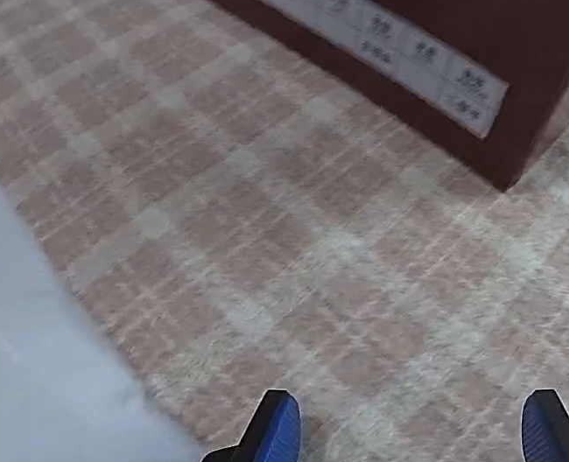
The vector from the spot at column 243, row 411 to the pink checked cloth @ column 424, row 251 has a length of 75mm.
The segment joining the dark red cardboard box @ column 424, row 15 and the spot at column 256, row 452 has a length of 140mm.
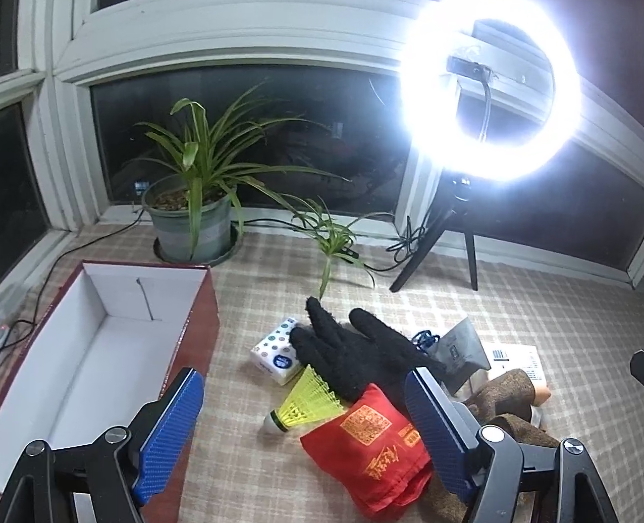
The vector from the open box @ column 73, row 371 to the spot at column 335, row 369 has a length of 335mm.
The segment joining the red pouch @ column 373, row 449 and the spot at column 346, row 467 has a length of 29mm.
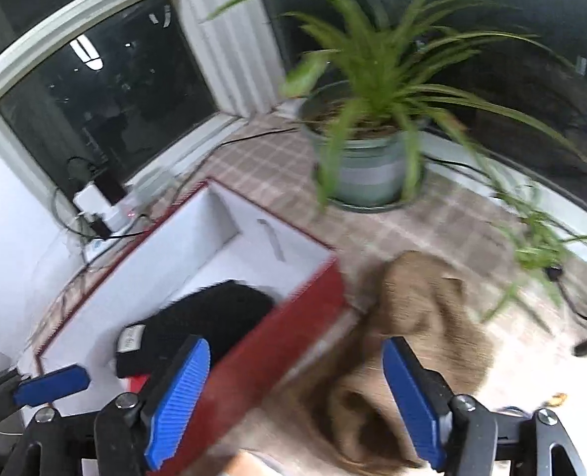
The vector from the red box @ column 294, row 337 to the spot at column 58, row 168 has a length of 499mm.
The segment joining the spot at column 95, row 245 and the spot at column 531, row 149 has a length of 671mm.
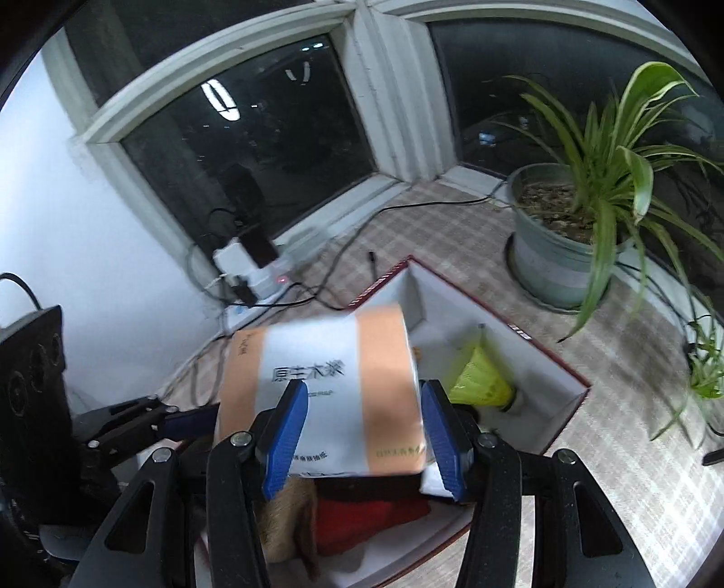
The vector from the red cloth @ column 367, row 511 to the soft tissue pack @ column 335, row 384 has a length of 127mm.
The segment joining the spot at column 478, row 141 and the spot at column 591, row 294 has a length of 380mm.
